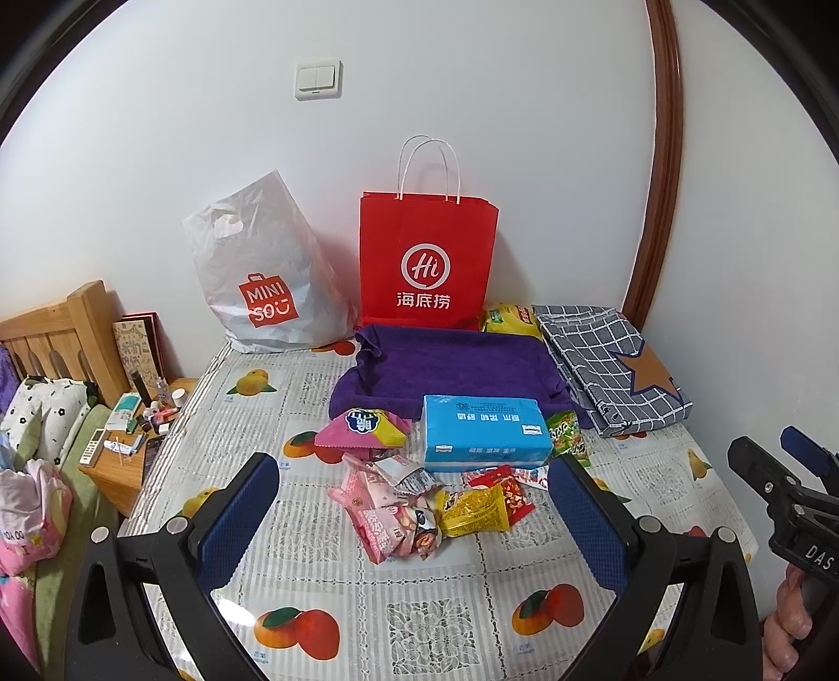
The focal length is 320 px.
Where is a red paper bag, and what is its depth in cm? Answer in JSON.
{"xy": [423, 246], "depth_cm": 51.8}
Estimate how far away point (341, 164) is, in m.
0.53
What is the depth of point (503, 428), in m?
0.37
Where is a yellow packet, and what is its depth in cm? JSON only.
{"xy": [467, 512], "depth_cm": 29.3}
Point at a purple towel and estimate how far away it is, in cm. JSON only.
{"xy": [403, 365], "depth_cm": 55.7}
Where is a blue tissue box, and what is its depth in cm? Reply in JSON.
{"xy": [470, 434], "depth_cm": 36.0}
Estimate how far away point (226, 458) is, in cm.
36.2
